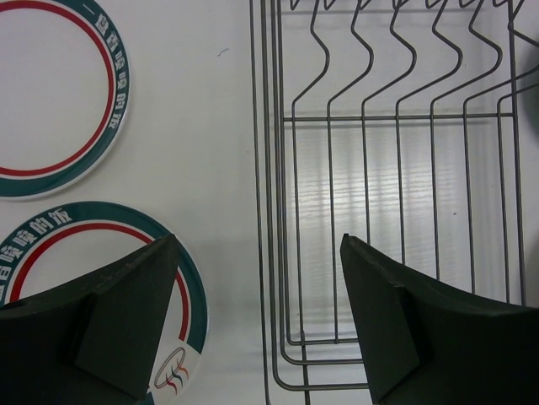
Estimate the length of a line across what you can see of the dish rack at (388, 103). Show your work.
Physical size: about 24.7 cm
Edges: (257, 202), (521, 193)
Apparent size = sqrt((521 - 257)^2 + (202 - 193)^2) = 264 px
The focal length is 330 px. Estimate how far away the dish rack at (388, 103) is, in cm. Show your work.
Distance from the camera = focal length * physical size / apparent size = 330 * 24.7 / 264 = 30.9 cm
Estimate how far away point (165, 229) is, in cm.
29.3
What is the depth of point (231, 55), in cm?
30.3
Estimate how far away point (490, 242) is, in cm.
30.4
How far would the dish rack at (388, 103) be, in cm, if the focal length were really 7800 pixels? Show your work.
Distance from the camera = focal length * physical size / apparent size = 7800 * 24.7 / 264 = 729.8 cm
